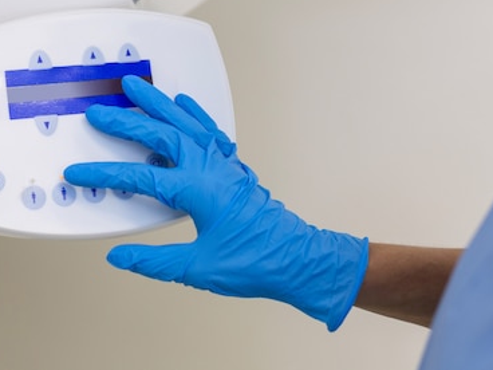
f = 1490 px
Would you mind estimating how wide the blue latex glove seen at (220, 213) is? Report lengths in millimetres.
Approx. 88 mm

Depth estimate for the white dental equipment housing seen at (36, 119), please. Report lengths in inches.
Approx. 36.1 in

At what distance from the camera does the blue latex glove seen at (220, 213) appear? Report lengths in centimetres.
Approx. 95.8 cm

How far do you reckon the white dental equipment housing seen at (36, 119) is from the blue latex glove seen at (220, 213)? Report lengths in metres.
Approx. 0.135 m

